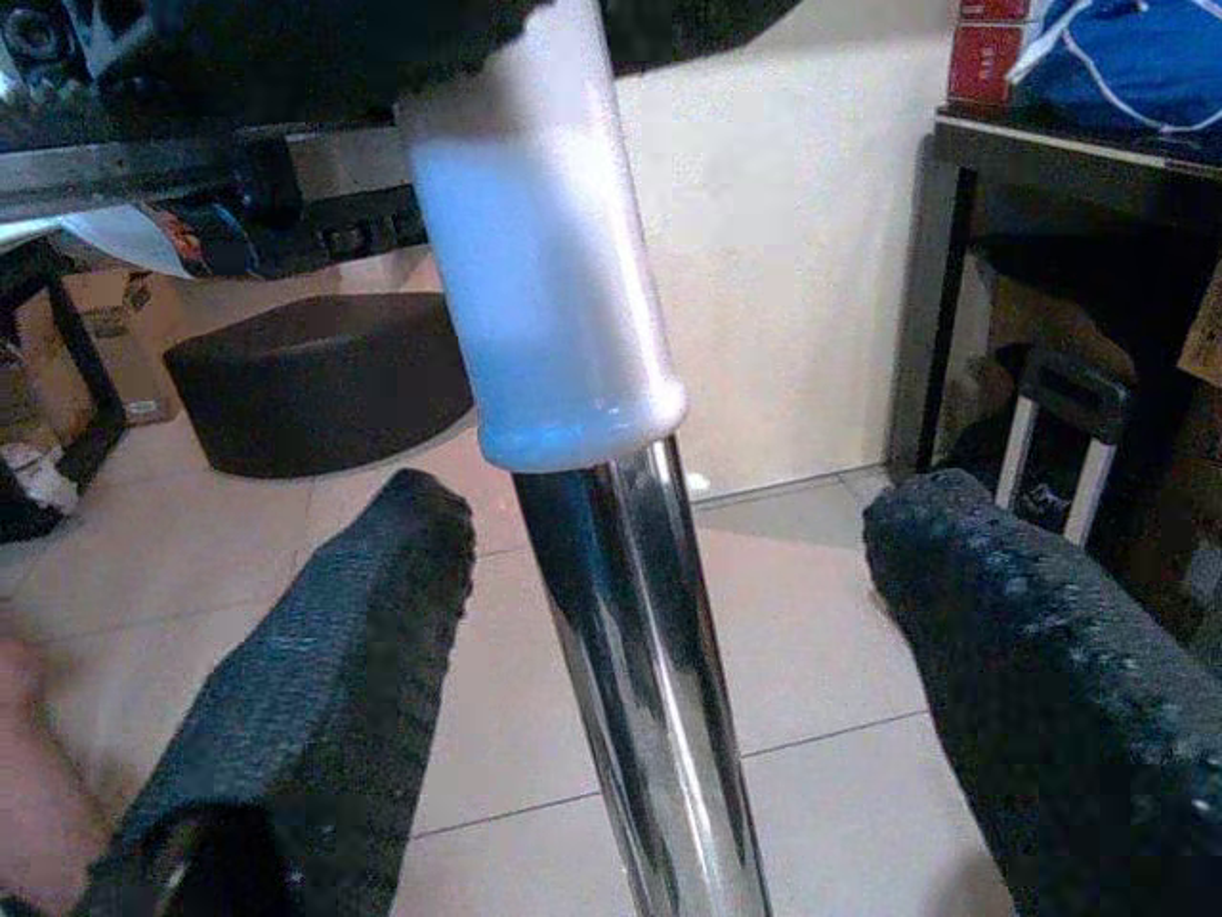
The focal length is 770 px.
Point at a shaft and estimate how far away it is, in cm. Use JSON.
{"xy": [640, 633], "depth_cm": 10.5}
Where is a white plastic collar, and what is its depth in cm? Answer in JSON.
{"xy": [543, 287], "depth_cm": 8.1}
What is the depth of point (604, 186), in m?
0.082
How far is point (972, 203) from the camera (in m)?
1.082
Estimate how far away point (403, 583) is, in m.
0.084
